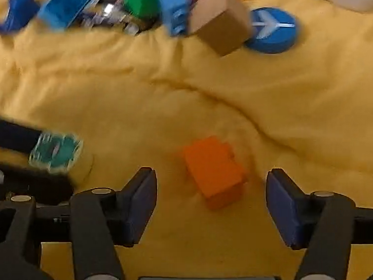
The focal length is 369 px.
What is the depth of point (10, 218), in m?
0.079
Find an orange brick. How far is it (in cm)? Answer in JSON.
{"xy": [214, 171], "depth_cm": 16.4}
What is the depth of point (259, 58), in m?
0.228
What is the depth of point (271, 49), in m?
0.230
